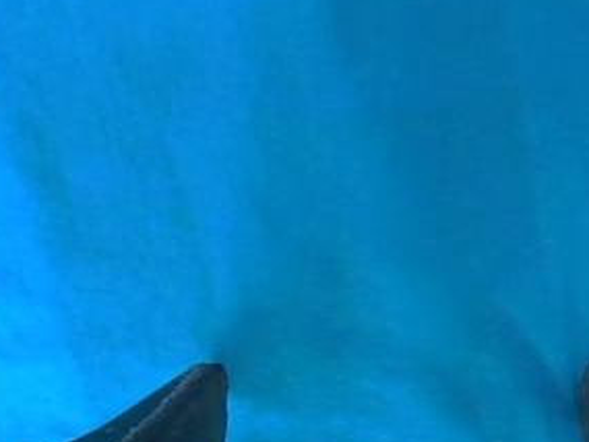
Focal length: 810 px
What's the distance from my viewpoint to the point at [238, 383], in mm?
157 millimetres
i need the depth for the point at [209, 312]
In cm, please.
15.3 centimetres
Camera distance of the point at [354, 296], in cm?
14.7 centimetres
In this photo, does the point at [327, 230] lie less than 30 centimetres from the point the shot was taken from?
Yes
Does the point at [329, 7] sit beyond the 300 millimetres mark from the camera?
No
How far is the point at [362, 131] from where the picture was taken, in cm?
13.7 centimetres
